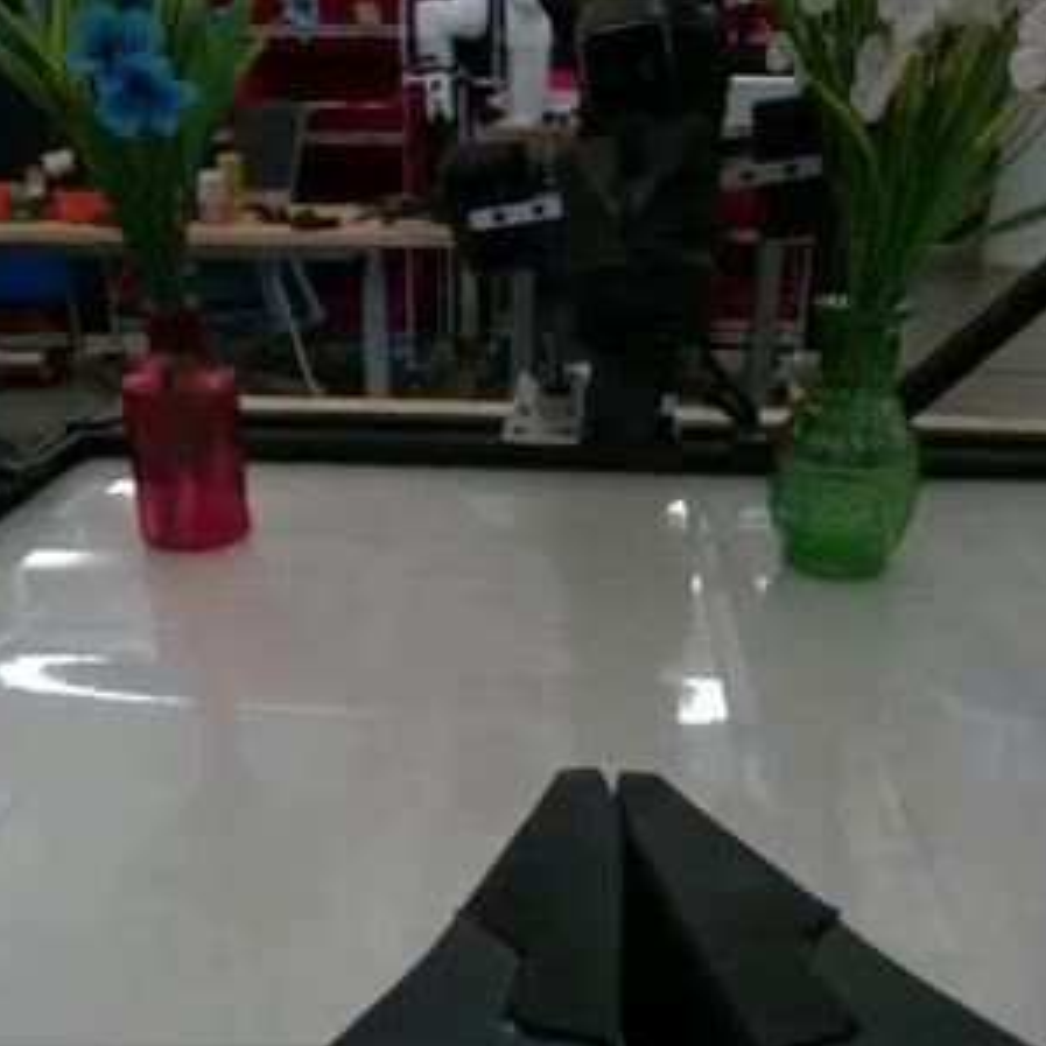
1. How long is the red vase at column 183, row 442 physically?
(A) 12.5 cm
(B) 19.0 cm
A
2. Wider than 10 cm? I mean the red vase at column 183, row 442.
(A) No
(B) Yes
A
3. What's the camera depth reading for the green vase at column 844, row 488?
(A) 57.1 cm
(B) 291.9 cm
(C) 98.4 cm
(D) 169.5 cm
A
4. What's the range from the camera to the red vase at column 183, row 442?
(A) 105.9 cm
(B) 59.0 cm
B
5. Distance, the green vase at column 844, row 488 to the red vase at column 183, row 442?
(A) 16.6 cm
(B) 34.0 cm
B
